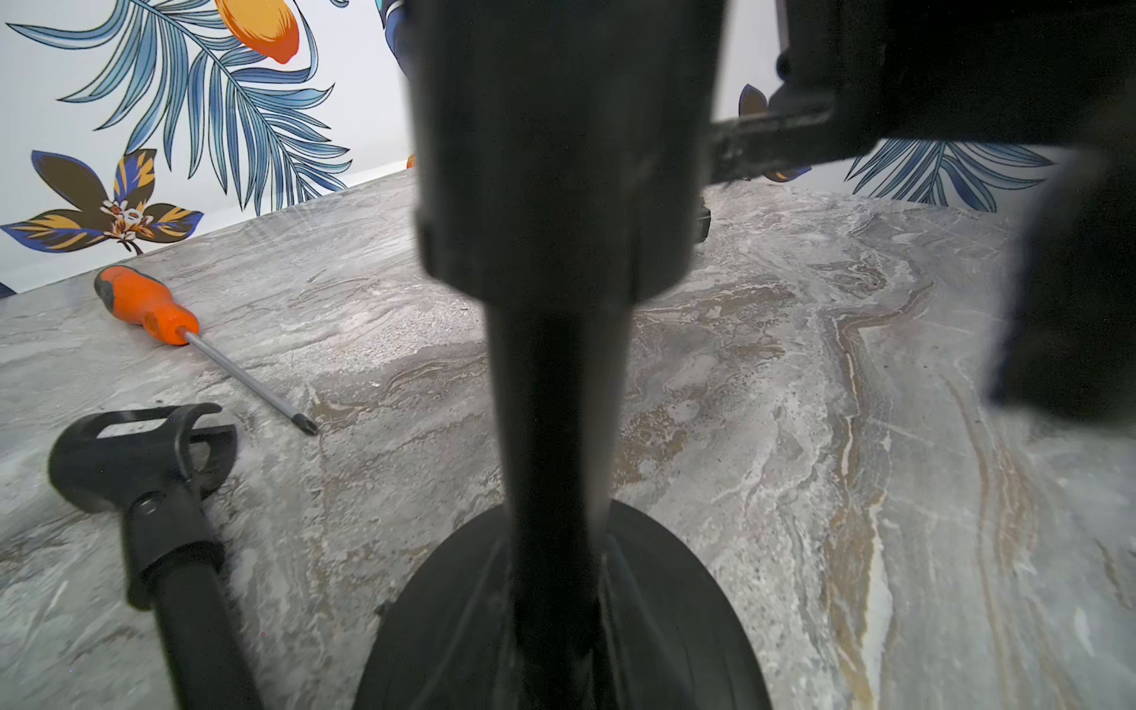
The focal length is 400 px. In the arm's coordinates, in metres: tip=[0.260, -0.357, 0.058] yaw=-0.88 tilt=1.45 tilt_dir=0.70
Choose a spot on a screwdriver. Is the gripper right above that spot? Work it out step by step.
Screwdriver: at (136, 297)
Going straight down, the gripper lands at: (568, 653)
Offset right in the picture ≈ -0.283 m
Offset up in the picture ≈ 0.181 m
Picture right, in the arm's axes = (cos(yaw), sin(yaw)) = (cos(-0.88), sin(-0.88)) = (0.637, -0.771)
Picture up, in the arm's axes = (-sin(yaw), cos(yaw)) = (0.771, 0.637)
Move = offset right * picture right + offset up * picture up = -0.283 * (0.637, -0.771) + 0.181 * (0.771, 0.637) = (-0.041, 0.333) m
Goal = tip + move = (0.260, -0.357) + (-0.041, 0.333) = (0.219, -0.024) m
Distance to move = sqrt((-0.041)^2 + 0.333^2) = 0.336 m
Lined up (within 0.02 m)? 0.336 >= 0.02, so no
